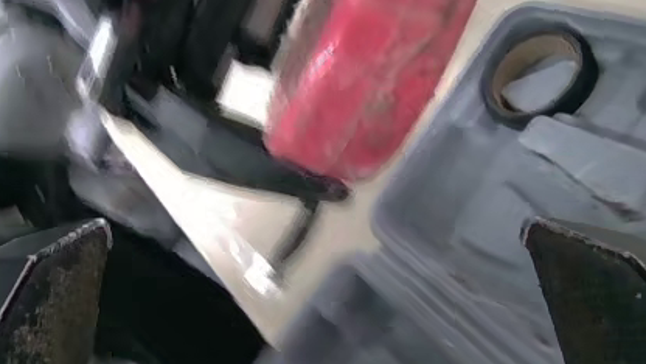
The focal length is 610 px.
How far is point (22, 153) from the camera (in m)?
0.274
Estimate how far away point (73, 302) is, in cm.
8.4
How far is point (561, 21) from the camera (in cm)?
23.8
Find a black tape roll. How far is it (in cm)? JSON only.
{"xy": [524, 50], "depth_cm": 24.7}
